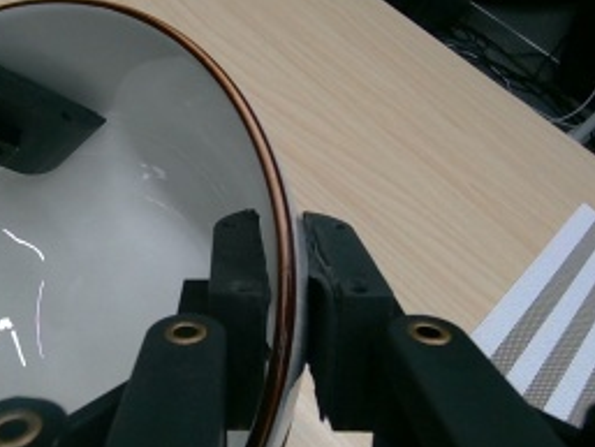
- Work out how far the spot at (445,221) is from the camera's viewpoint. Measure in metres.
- That's 0.34 metres.
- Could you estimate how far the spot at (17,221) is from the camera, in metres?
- Its depth is about 0.14 metres.
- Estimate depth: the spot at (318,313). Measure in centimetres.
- Close to 8 centimetres.
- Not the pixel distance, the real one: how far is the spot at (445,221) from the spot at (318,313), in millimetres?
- It's about 278 millimetres.
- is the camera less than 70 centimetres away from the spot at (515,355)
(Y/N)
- Y.
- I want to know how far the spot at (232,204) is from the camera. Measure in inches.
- 5 inches or so.
